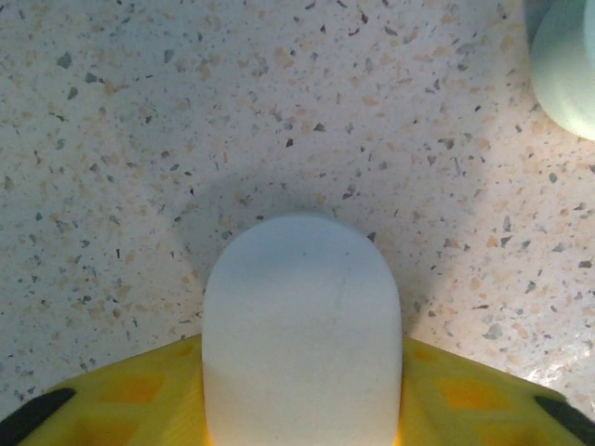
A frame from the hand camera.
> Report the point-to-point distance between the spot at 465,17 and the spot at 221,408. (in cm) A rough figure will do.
10
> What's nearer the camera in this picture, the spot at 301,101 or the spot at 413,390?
spot at 413,390
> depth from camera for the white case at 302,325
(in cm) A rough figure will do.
7
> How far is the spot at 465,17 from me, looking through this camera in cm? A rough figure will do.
9
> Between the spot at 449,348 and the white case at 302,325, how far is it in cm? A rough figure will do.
5
